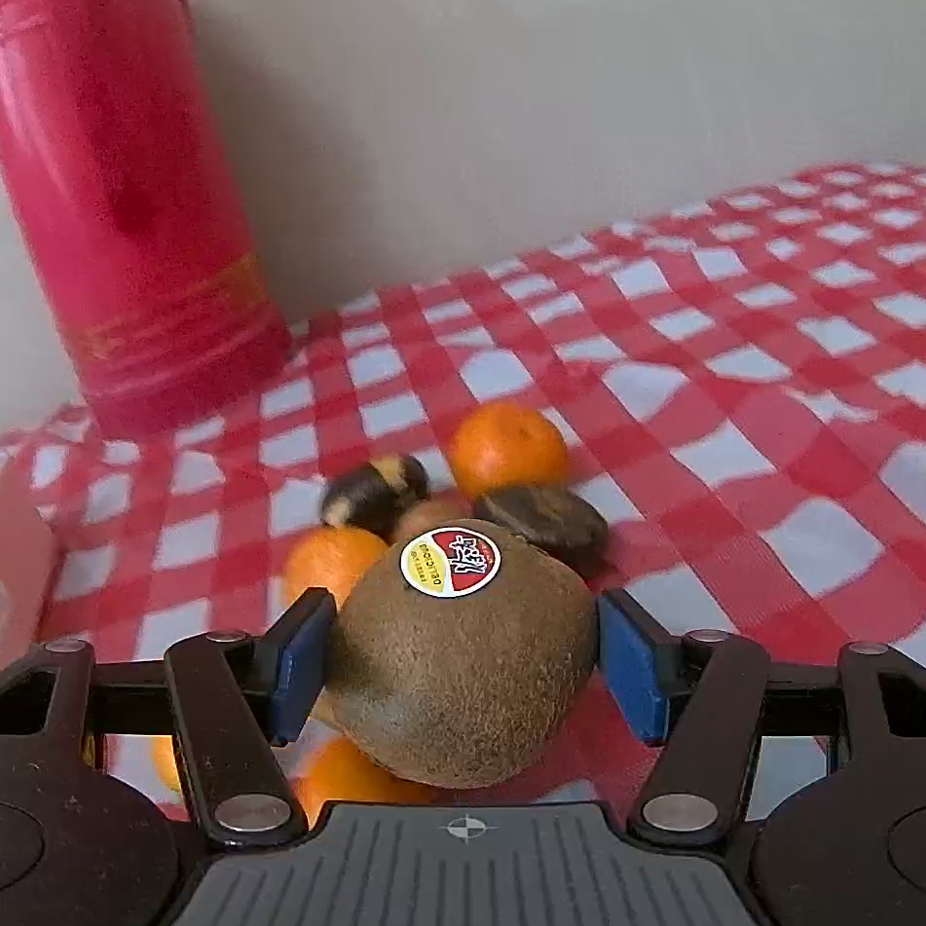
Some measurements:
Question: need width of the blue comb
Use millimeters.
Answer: I don't see the blue comb anywhere in the frame.

